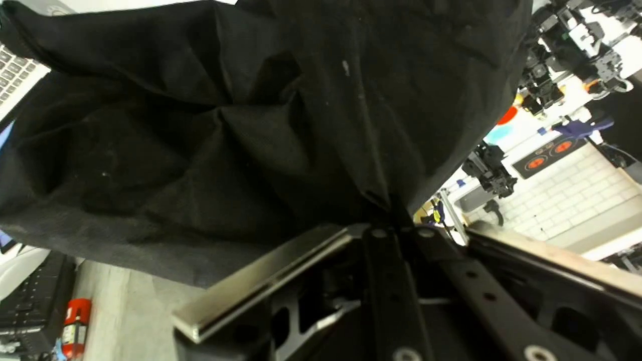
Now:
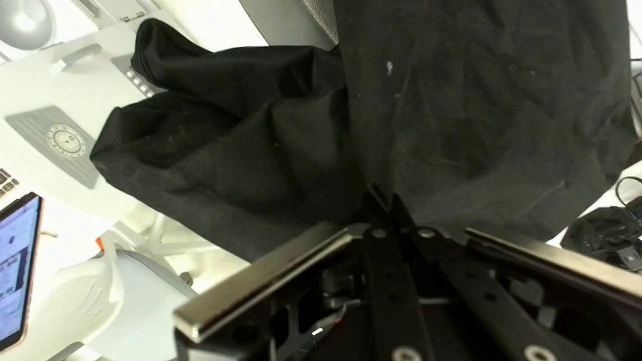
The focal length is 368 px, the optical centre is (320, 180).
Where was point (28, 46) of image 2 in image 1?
out of view
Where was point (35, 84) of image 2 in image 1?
out of view
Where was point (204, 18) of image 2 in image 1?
out of view
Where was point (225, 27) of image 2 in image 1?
out of view
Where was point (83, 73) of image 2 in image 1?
out of view
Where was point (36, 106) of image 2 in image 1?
out of view
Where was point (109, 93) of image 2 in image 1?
out of view
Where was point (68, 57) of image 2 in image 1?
out of view
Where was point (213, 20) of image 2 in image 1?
out of view
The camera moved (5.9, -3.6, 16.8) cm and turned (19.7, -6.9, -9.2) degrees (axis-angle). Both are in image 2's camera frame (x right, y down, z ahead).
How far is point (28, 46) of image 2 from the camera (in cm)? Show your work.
Match in image 1: out of view, so can't triangulate
Depth by eye ≈ 77.7 cm
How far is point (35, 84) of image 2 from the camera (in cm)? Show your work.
Match in image 1: out of view, so can't triangulate
Depth by eye ≈ 52.4 cm
